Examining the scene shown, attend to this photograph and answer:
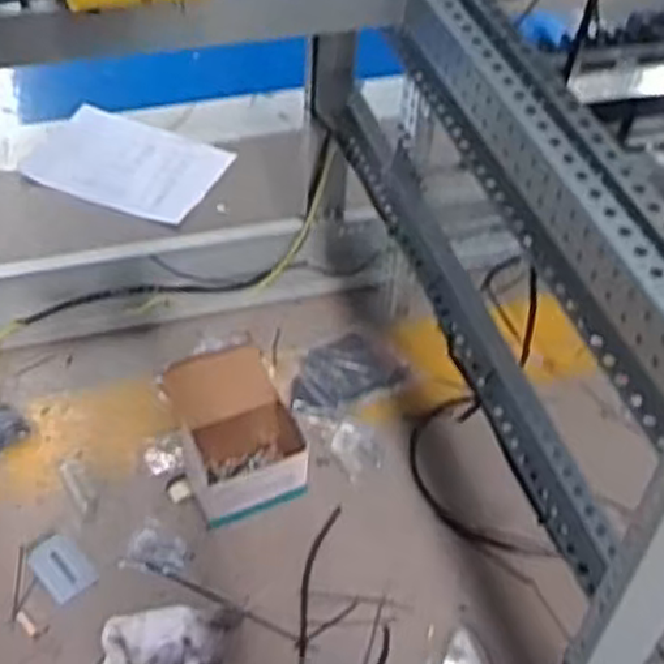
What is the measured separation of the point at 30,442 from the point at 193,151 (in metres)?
0.654

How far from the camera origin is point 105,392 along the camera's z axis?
1.322 m

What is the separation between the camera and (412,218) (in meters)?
1.104

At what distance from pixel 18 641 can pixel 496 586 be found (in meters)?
0.535

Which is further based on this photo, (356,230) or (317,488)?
(356,230)

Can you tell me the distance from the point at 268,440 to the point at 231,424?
0.163ft

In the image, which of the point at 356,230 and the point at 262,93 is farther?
the point at 262,93

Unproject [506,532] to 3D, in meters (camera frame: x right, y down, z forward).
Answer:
(0.213, 0.245, 1.199)

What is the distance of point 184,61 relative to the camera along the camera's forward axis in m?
1.796

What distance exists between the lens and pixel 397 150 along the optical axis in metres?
1.163

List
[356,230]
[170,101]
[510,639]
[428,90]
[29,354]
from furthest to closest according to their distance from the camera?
[170,101], [356,230], [29,354], [510,639], [428,90]

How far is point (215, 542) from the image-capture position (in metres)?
1.147

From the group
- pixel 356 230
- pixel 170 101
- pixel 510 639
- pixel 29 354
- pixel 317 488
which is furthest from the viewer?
pixel 170 101

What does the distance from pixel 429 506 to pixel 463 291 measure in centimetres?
31.7

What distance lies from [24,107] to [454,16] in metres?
1.119

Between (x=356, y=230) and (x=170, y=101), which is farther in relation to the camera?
(x=170, y=101)

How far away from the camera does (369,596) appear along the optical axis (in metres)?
1.120

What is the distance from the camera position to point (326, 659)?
3.504 feet

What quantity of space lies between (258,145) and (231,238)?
1.197ft

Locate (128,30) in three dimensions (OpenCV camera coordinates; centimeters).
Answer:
(-17.1, -25.3, 83.5)

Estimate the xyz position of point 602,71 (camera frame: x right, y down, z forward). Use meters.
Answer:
(0.311, -0.300, 1.140)

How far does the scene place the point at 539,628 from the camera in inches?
43.30

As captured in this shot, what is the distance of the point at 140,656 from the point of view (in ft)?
3.416
